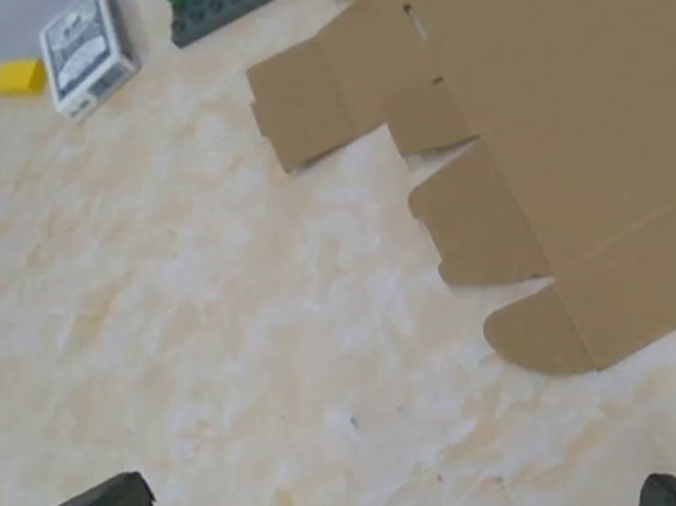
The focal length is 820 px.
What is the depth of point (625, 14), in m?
0.39
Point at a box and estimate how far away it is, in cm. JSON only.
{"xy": [84, 40], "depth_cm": 58.4}
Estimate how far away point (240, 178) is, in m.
0.49
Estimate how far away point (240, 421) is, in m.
0.44
